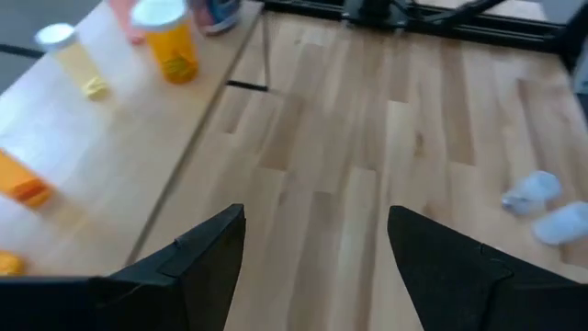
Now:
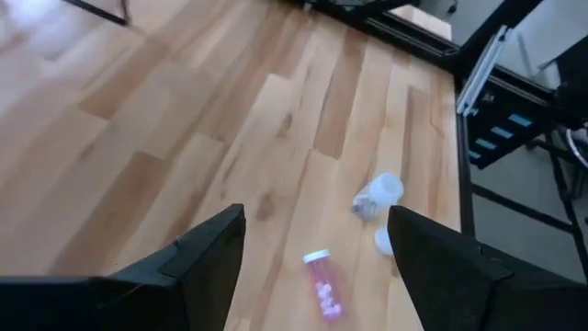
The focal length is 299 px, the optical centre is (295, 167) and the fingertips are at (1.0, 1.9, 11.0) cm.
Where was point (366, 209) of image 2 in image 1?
[517, 205]
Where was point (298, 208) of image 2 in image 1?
[454, 214]
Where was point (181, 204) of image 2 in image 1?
[363, 227]
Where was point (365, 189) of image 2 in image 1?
[514, 189]
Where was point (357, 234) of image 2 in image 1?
[514, 229]
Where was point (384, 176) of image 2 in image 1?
[538, 174]
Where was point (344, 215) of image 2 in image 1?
[495, 214]
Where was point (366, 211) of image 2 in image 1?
[517, 208]
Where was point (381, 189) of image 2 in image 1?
[538, 187]
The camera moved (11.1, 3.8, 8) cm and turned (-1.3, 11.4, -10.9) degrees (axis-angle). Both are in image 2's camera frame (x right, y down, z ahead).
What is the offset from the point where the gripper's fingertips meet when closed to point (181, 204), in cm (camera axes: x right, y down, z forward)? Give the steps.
In image 1: (363, 227)
Lens distortion: small
Corrected for the turn = (363, 227) rotated by (1.3, -11.4, 10.9) degrees = (291, 225)
Shift in x = 291 - 181 = 110 px
Pixels from centre = 291 - 295 = -4 px
Depth = (focal length · move right - pixels from centre · move ahead) / shift = (299 · 11.1 - (-4) · 8) / 110 = (3318.9 - (-32)) / 110 = 3350.9 / 110 = 30.5 cm
Right of the camera ≈ -11.8 cm
Down from the camera ≈ 3.8 cm
Offset = (right, down, depth) - fingertips = (-11.8, 3.8, 30.5) - (1.0, 1.9, 11.0) = (-12.8, 1.9, 19.5) cm
Between the fingers? no
